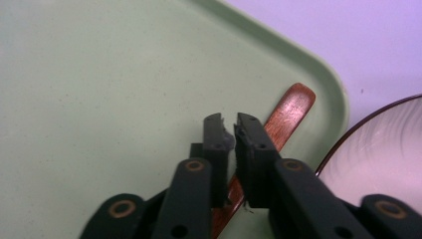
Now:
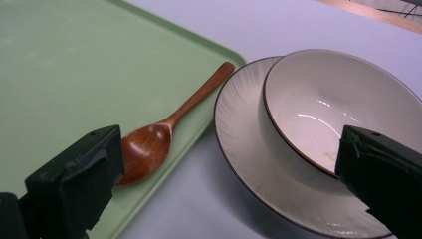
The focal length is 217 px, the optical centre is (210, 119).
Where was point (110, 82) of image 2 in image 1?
[73, 136]
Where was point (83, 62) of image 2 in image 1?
[19, 87]
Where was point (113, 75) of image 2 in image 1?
[77, 118]
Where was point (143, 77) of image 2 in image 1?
[132, 122]
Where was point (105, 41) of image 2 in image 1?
[55, 29]
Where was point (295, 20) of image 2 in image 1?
out of view
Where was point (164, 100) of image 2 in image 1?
hidden
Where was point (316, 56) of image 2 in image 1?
out of view
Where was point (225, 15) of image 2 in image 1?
out of view
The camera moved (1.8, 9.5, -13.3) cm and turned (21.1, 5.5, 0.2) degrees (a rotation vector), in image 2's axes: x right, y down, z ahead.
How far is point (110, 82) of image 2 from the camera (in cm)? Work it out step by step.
Same point in image 1: (73, 136)
Lens distortion: small
With the camera's turn undone = (73, 136) rotated by (-21.1, -5.5, -0.2) degrees = (24, 228)
Parallax in y = 228 - 82 = 146 px
Pixels from centre = 228 - 119 = 109 px
Depth = (focal length * move down - pixels from centre * move ahead) / parallax = (217 * 9.5 - 109 * (-13.3)) / 146 = (2061.5 - (-1449.7)) / 146 = 3511.2 / 146 = 24.0 cm
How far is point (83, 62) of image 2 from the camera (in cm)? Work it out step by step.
Same point in image 1: (19, 87)
Lens distortion: small
With the camera's turn undone = (19, 87) rotated by (-21.1, -5.5, -0.2) degrees = (-25, 170)
Parallax in x = -25 - 83 = -108 px
Pixels from centre = -25 - 210 = -235 px
Depth = (focal length * move right - pixels from centre * move ahead) / parallax = (217 * 1.8 - (-235) * (-13.3)) / (-108) = (390.6 - 3125.5) / (-108) = -2734.9 / (-108) = 25.3 cm
